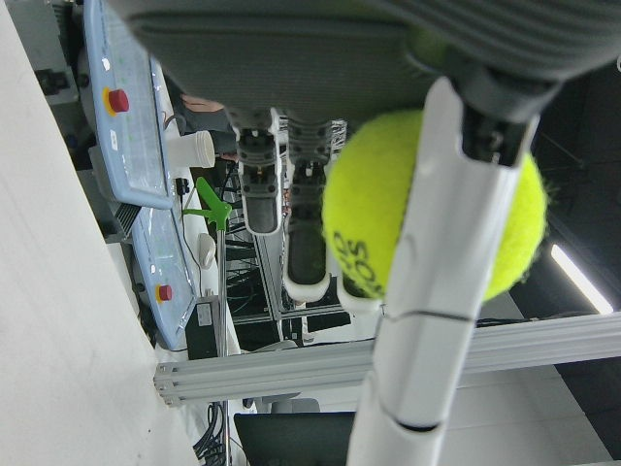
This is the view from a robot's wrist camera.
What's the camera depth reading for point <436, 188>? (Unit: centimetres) 7.6 cm.
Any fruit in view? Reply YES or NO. NO.
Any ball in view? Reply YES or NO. YES.
